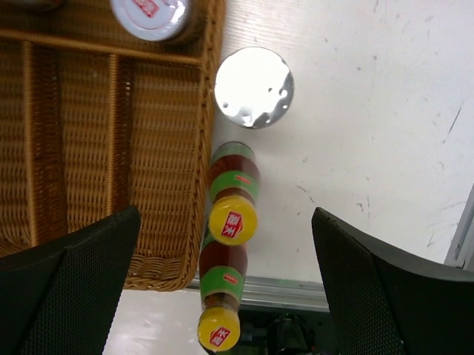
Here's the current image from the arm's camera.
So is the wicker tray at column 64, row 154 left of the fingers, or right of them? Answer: left
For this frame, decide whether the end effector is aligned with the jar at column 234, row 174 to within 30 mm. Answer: no
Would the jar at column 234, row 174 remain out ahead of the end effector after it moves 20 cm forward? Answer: no
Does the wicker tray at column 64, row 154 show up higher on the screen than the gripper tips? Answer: yes
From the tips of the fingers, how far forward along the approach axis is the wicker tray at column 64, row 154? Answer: approx. 0.172 m
